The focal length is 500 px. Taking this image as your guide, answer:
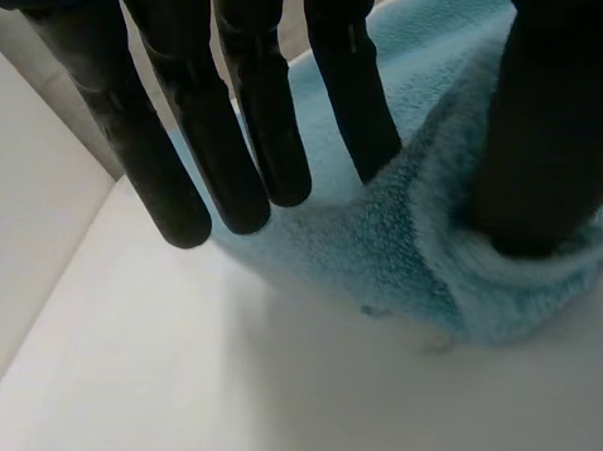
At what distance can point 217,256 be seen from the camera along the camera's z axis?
277 mm

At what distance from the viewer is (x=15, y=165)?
19.20 inches

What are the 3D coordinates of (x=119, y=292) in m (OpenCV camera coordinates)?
(-0.118, 0.044, 0.326)

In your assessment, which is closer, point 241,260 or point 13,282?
point 241,260

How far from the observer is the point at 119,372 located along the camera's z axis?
234 mm

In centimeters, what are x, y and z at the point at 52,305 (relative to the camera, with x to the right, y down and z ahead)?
(-19.2, 6.2, 38.9)

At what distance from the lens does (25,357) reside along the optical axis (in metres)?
0.329

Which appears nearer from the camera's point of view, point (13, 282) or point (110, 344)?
point (110, 344)

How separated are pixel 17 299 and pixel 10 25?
377 mm

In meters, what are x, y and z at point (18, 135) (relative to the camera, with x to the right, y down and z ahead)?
(-0.287, -0.091, 0.523)

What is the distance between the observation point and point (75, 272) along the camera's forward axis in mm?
427

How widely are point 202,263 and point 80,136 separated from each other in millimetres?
453

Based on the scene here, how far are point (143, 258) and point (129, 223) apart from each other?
0.113 meters

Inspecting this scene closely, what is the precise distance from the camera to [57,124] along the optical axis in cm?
61.8

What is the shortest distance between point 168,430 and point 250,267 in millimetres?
87

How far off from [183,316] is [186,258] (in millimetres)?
68

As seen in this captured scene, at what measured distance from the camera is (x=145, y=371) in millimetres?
220

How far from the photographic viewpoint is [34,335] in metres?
0.354

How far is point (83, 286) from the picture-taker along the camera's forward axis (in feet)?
1.250

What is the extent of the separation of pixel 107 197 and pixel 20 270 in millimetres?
224
